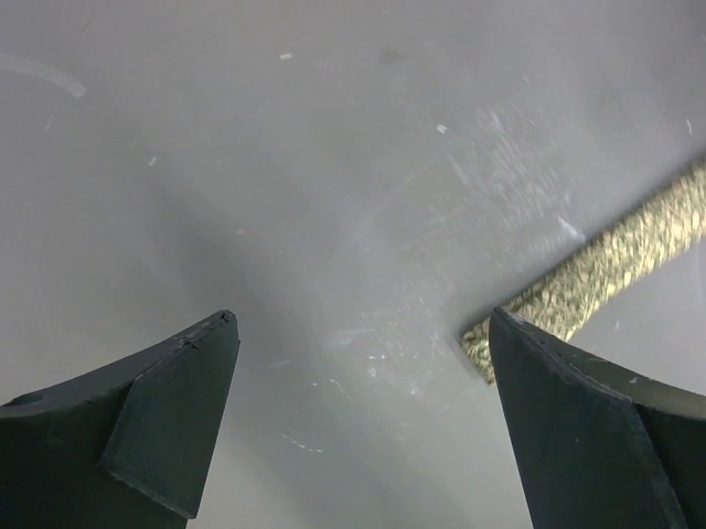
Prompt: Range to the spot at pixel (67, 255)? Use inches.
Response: 10.6in.

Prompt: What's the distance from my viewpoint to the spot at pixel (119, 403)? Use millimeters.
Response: It's about 79mm away.

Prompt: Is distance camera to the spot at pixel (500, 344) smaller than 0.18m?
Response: yes

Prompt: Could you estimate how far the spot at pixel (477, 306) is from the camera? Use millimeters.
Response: Looks like 292mm.

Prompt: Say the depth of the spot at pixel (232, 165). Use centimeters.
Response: I'd estimate 26.9cm.

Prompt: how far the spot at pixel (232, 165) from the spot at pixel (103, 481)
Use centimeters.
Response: Somewhere around 22.2cm.

